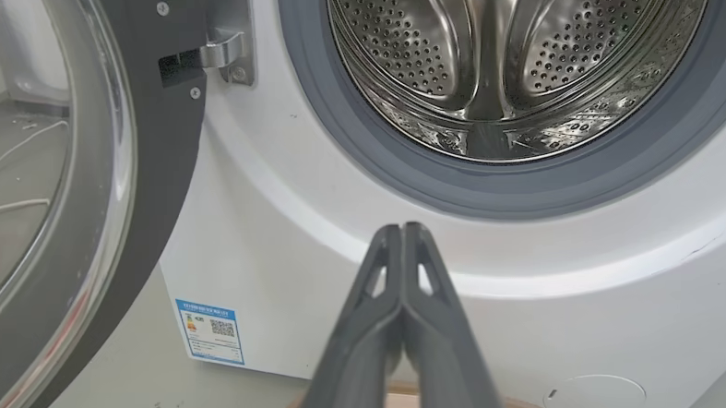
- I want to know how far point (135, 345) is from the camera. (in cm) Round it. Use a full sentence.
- Relative to the camera, point (135, 345) sits at a depth of 66 cm.
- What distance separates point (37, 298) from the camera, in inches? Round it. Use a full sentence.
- The range from the camera to point (37, 298) is 10 in.
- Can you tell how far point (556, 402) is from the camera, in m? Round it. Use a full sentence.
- Seen from the camera, point (556, 402) lies at a depth of 0.52 m.
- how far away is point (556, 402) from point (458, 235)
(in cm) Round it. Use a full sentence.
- The real-world distance between point (458, 235) and point (556, 402) is approximately 27 cm.
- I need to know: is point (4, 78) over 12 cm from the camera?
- yes
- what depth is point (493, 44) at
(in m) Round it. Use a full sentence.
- Measured from the camera, point (493, 44) is 0.69 m away.
